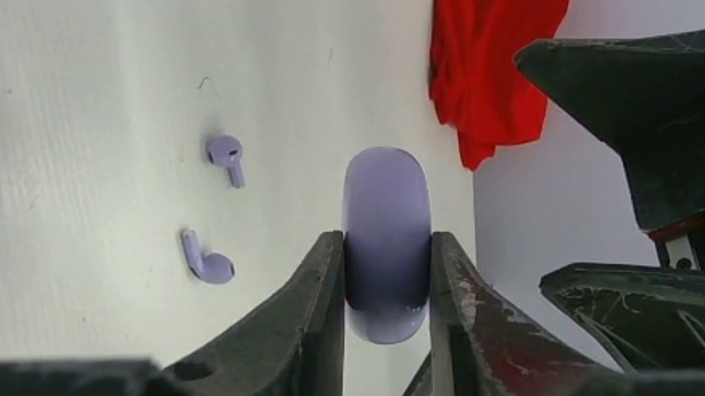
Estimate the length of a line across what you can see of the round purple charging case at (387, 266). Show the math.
True size ~ 4.6 cm
Opposite edges: (387, 147), (387, 343)
Size in pixels = 343 - 147 = 196 px
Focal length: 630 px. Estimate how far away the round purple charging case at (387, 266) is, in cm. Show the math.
Depth = focal length * true size / size in pixels = 630 * 4.6 / 196 = 14.8 cm
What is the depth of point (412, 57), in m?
0.57
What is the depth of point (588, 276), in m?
0.16
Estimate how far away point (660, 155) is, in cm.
25.0
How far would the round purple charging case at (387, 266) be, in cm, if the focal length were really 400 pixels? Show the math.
Depth = focal length * true size / size in pixels = 400 * 4.6 / 196 = 9.4 cm
